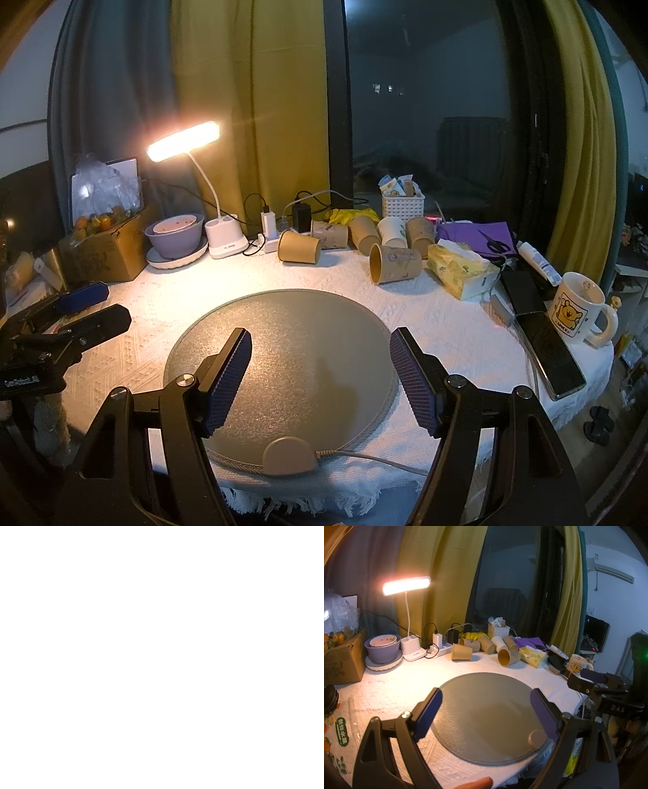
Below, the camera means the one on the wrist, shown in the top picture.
[INFO] the lit lamp near (184, 135) camera range: 37.9 cm
[INFO] which nearer point (241, 251) vs the purple bowl near (174, 239): the purple bowl near (174, 239)
[INFO] the purple bowl near (174, 239) to the white basket near (403, 205) dist: 54.2 cm
[INFO] the round grey mat near (299, 335) depth (from camera): 33.9 cm
[INFO] farther from viewpoint point (420, 453) vs the white basket near (403, 205): the white basket near (403, 205)
[INFO] shallower of point (426, 264) and point (429, 312): point (429, 312)
[INFO] point (266, 280) camera range: 48.1 cm
